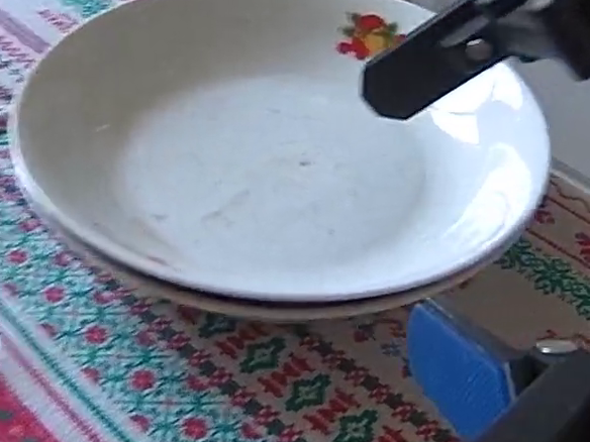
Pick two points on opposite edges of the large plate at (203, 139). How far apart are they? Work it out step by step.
Physical size ≈ 17.0 cm
Edge pixels: (11, 141), (548, 141)
Apparent size = 548 - 11 = 537 px
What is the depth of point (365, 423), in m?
0.192
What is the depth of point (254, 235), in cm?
23.9
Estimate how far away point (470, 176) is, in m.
0.244
